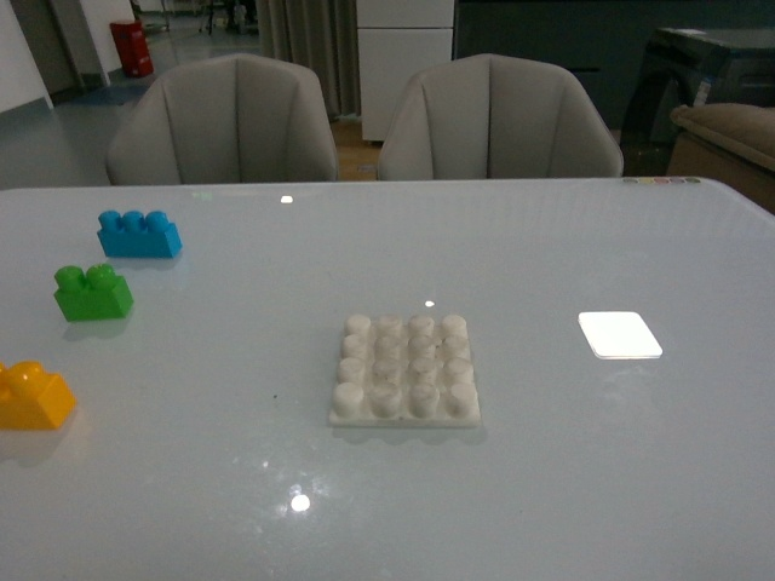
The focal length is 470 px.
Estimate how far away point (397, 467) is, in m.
0.378
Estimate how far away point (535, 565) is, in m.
0.321
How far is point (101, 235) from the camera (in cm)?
62.4
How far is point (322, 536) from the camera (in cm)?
33.0
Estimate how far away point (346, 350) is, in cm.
45.6
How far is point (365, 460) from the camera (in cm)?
38.2
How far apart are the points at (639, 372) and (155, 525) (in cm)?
42.9
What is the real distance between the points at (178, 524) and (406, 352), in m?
0.229
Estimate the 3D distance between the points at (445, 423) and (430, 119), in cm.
74.6
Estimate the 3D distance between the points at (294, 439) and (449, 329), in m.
0.179
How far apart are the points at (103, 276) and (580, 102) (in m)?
0.914
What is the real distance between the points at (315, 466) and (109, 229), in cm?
44.3
